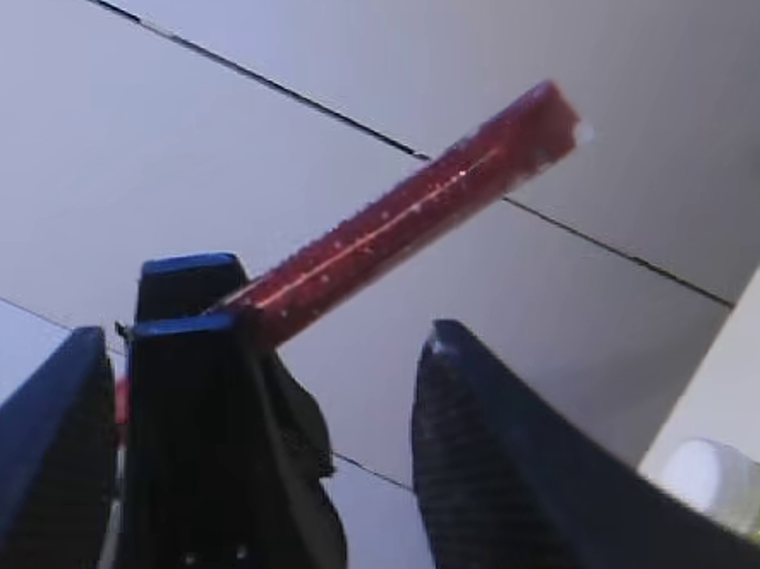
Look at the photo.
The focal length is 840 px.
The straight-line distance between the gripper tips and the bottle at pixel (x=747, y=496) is 27.7 cm.
